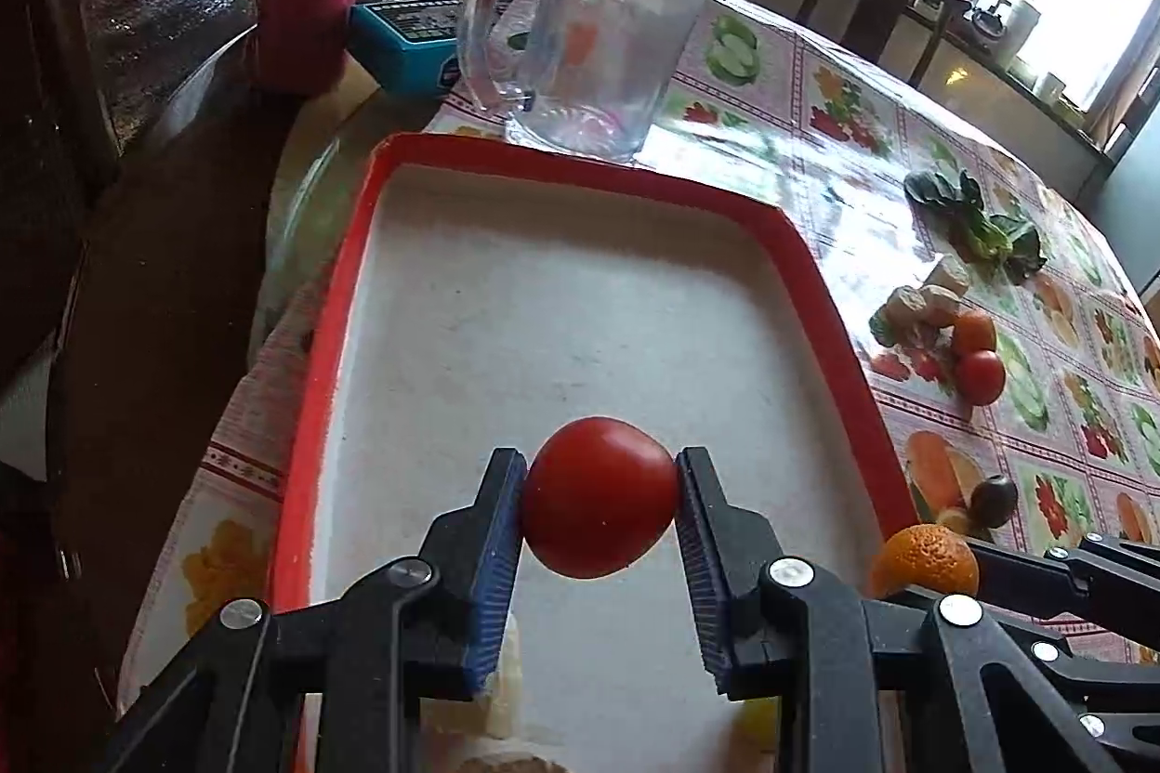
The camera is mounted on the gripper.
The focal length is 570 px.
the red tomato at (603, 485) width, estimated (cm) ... 3
